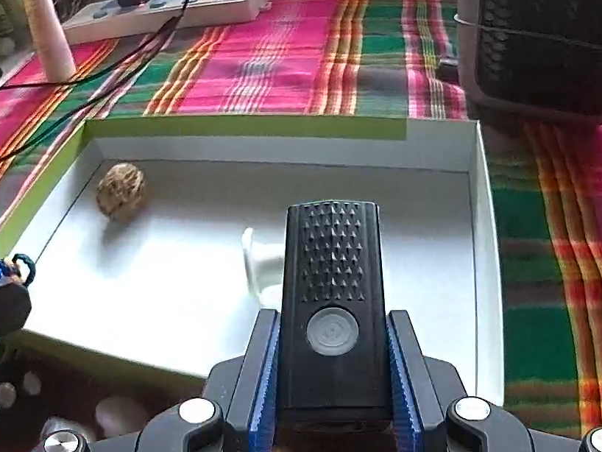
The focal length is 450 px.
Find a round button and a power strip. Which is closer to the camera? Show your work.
Round button: pixel (333, 332), depth ≈ 10.9 cm
Power strip: pixel (171, 4), depth ≈ 42.9 cm
Depths: 10.9 < 42.9
Answer: round button
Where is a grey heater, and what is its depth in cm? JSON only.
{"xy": [553, 18], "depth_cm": 21.8}
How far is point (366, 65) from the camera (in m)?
0.339
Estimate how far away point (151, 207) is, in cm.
24.6
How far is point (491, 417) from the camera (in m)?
0.076
